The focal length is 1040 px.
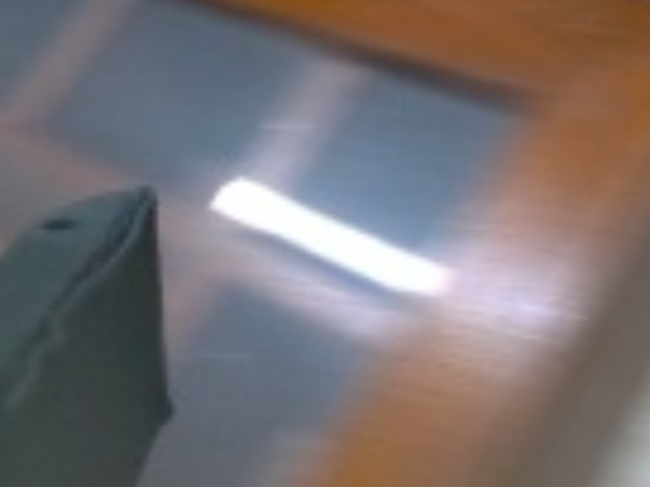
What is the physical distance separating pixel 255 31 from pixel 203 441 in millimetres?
87

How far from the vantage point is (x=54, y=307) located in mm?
79

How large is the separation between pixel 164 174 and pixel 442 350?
8.3 cm

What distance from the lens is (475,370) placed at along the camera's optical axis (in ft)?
0.52

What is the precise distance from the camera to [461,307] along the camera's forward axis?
165mm

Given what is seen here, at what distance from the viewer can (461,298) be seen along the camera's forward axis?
166 millimetres

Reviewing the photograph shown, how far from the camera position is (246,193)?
20.7 cm

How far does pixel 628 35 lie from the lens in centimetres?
17.8

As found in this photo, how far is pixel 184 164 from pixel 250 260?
0.03 m

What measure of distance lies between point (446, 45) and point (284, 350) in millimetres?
64

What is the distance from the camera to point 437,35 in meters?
0.19

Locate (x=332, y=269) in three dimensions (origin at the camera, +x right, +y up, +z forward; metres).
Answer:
(0.002, -0.005, 0.191)

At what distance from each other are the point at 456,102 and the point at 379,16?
25mm

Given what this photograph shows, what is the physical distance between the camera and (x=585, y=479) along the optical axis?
0.19 meters

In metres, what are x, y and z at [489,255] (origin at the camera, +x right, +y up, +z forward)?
(0.027, -0.002, 0.167)

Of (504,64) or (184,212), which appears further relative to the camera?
(184,212)

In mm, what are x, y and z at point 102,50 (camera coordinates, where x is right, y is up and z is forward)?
(-50, 44, 240)

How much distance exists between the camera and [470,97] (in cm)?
19.0

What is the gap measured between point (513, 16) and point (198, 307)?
81 millimetres
